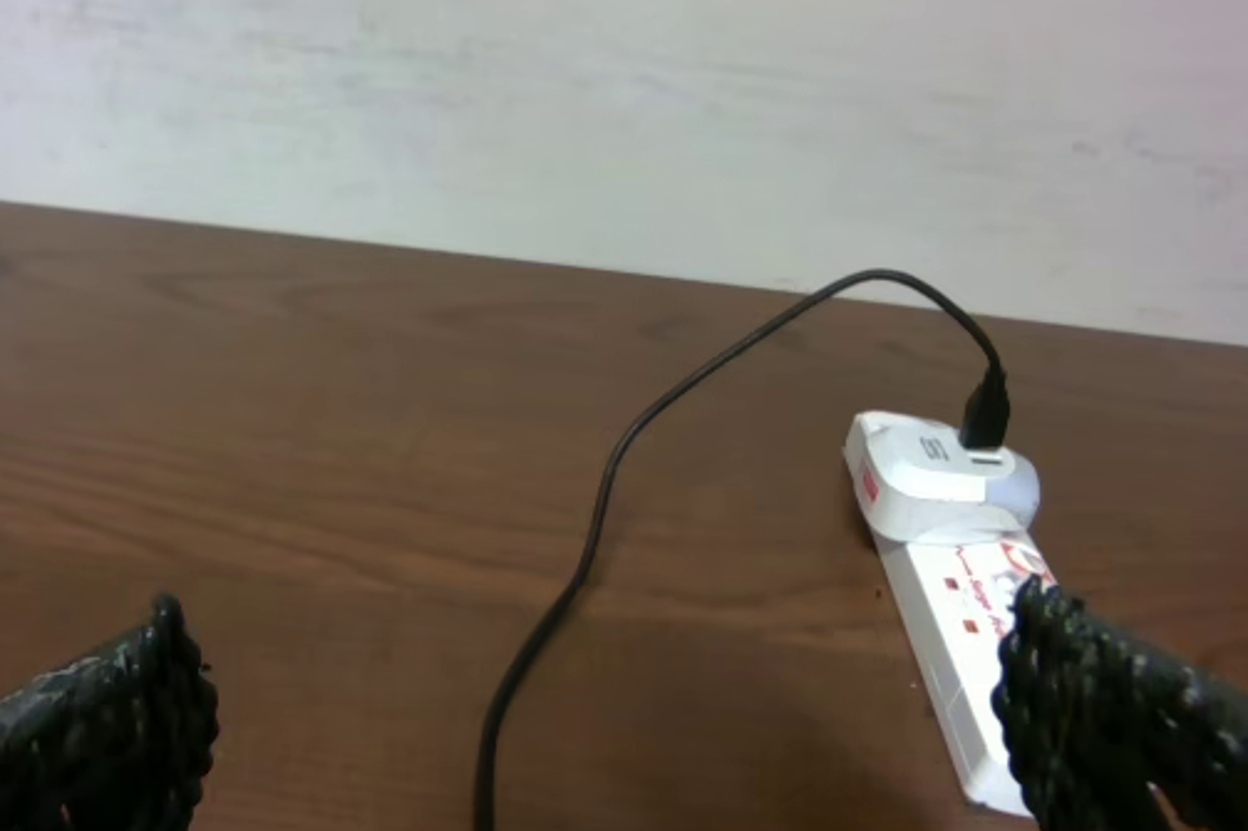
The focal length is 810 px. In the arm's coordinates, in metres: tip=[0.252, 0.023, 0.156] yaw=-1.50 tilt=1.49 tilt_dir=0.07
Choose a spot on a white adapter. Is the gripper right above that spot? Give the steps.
White adapter: pixel (951, 497)
Spot straight below the gripper: below the picture
Gap right in the picture ≈ 0.154 m
Gap up in the picture ≈ 0.201 m
Picture right, in the arm's axes = (cos(yaw), sin(yaw)) = (cos(-1.50), sin(-1.50)) = (0.071, -0.997)
Picture up, in the arm's axes = (-sin(yaw), cos(yaw)) = (0.997, 0.071)
Move = gap right * picture right + gap up * picture up = 0.154 * (0.071, -0.997) + 0.201 * (0.997, 0.071) = (0.211, -0.139) m
Goal = tip + move = (0.252, 0.023) + (0.211, -0.139) = (0.463, -0.116) m
Distance to move = sqrt(0.211^2 + (-0.139)^2) = 0.253 m
Lined up (within 0.02 m)? 0.253 >= 0.02, so no
